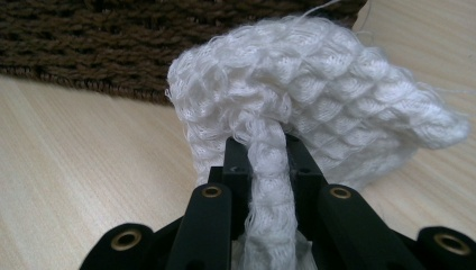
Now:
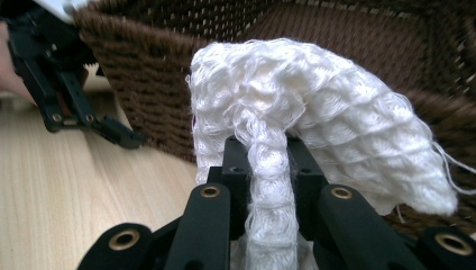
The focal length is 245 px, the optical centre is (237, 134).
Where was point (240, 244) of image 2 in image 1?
moved
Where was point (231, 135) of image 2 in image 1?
moved
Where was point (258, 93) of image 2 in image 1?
moved
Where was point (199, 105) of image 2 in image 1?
moved
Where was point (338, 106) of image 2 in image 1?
moved
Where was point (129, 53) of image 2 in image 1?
moved
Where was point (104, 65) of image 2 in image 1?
moved
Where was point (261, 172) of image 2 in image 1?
moved
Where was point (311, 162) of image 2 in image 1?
on the gripper
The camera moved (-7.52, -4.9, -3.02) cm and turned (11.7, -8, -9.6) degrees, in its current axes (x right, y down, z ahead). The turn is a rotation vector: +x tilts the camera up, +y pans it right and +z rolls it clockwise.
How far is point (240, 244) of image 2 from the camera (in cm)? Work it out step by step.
Match in image 1: it moved, so can't triangulate
Depth: about 7.7 cm
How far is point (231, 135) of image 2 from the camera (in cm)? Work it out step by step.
Match in image 1: it moved, so can't triangulate
Depth: about 10.1 cm
